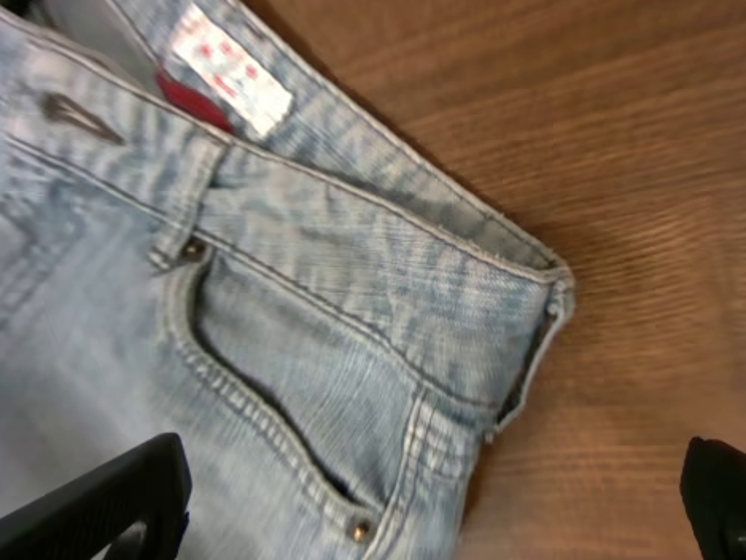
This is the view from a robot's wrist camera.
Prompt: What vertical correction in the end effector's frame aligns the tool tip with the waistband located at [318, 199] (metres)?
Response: up: 0.023 metres

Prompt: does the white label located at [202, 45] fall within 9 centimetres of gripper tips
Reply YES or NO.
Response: NO

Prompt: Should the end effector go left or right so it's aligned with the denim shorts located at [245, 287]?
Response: left

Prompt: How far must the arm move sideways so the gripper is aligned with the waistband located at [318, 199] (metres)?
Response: left: 0.042 metres

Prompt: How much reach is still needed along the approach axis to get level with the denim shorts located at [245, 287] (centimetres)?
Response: 9.2 centimetres

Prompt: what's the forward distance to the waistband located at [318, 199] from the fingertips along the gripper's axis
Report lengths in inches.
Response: 3.6 inches

